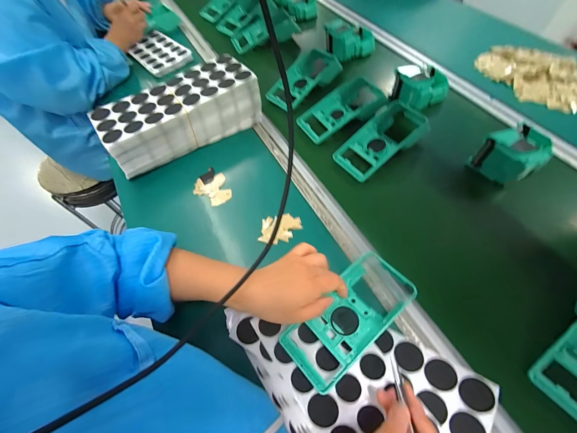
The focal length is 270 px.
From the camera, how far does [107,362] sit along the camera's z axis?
21.0 cm

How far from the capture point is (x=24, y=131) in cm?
67.0

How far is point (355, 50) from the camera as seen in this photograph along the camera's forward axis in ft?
2.237

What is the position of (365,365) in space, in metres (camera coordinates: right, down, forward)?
(0.093, 0.180, 0.324)

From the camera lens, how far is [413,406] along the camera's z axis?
250 millimetres

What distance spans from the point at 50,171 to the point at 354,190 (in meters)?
0.975

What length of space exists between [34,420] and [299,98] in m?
0.629

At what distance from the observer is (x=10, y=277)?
0.213 m

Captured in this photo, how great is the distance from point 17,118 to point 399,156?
88.1cm

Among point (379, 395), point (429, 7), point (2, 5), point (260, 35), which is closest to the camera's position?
point (379, 395)

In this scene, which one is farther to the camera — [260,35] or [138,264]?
[260,35]

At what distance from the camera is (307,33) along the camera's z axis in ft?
2.719

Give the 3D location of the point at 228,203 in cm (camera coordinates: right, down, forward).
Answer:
(-12.7, -2.9, 57.0)

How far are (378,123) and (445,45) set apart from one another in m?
0.614

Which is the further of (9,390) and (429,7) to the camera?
(429,7)

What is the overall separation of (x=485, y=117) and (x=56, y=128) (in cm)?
103.3

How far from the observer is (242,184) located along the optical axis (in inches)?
22.46

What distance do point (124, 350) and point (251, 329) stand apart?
0.167 m

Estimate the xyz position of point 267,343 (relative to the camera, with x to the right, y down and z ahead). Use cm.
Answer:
(-2.7, 16.5, 34.8)

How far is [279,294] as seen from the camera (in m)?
0.311

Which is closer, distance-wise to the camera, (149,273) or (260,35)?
(149,273)

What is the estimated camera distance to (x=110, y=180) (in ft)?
2.852

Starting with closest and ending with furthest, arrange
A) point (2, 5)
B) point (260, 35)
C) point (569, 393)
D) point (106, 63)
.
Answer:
point (569, 393), point (2, 5), point (106, 63), point (260, 35)
